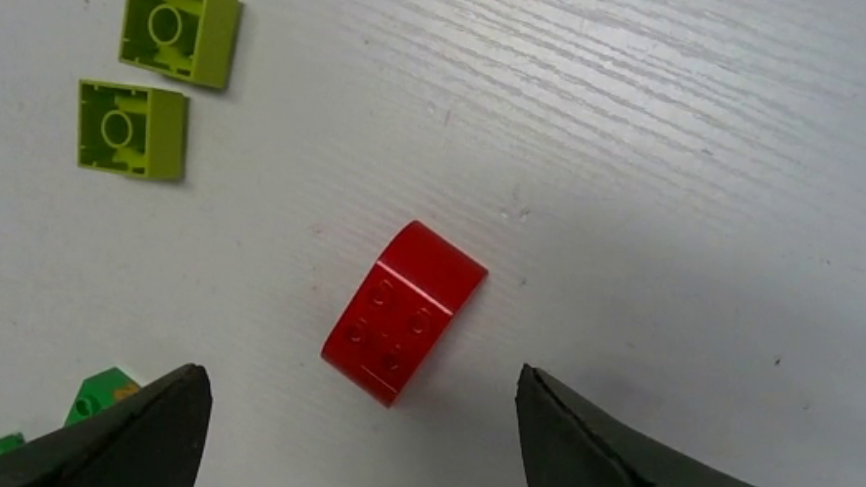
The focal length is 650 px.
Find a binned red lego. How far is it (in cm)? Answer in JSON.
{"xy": [424, 279], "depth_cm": 21.5}
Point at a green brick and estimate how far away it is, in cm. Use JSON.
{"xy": [181, 22], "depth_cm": 21.7}
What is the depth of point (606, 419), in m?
0.111
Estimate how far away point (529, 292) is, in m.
0.220
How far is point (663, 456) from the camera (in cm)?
9.5
